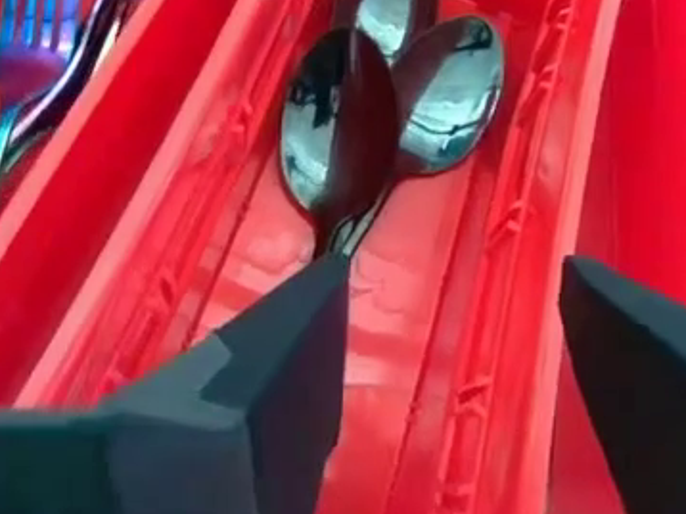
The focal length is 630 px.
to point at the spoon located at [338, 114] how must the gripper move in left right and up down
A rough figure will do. Jog 3 centimetres left and 0 centimetres up.
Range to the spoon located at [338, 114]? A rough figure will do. Somewhere near 20 centimetres.
